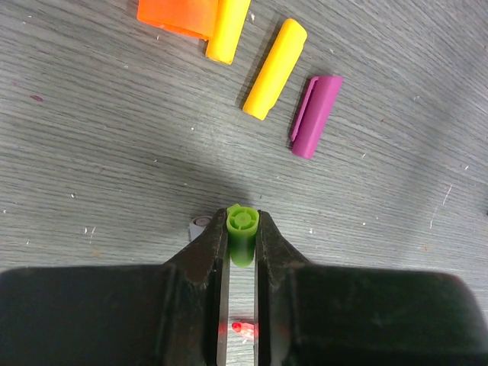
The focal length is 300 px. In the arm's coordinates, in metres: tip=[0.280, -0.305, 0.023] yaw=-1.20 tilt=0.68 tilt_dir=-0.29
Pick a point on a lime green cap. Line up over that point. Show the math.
Lime green cap: pixel (242, 219)
Spot straight below the gripper: (233, 212)
Gap right in the picture: about -0.012 m (measured parallel to the ground, though from here the point appears right of the landing spot)
Gap up in the picture: about 0.014 m (measured parallel to the ground, though from here the point appears below the landing spot)
Picture right, in the arm's axes = (cos(yaw), sin(yaw)) = (cos(-1.20), sin(-1.20)) = (0.362, -0.932)
Picture up, in the arm's axes = (-sin(yaw), cos(yaw)) = (0.932, 0.362)
Move = gap right * picture right + gap up * picture up = -0.012 * (0.362, -0.932) + 0.014 * (0.932, 0.362) = (0.009, 0.016) m
Target = tip + move = (0.280, -0.305) + (0.009, 0.016) = (0.289, -0.289) m
Length of the move = sqrt(0.009^2 + 0.016^2) = 0.018 m
Lined up to begin with (within 0.02 m)? 0.018 < 0.02, so yes
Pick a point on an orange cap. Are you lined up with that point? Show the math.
Orange cap: pixel (184, 17)
Spot straight below the gripper: (233, 212)
Gap right in the picture: about -0.026 m
Gap up in the picture: about 0.086 m
Picture right, in the arm's axes = (cos(yaw), sin(yaw)) = (cos(-1.20), sin(-1.20)) = (0.362, -0.932)
Picture up, in the arm's axes = (-sin(yaw), cos(yaw)) = (0.932, 0.362)
Move = gap right * picture right + gap up * picture up = -0.026 * (0.362, -0.932) + 0.086 * (0.932, 0.362) = (0.071, 0.055) m
Target = tip + move = (0.280, -0.305) + (0.071, 0.055) = (0.351, -0.250) m
Length of the move = sqrt(0.071^2 + 0.055^2) = 0.090 m
Lined up (within 0.02 m)? 0.090 >= 0.02, so no
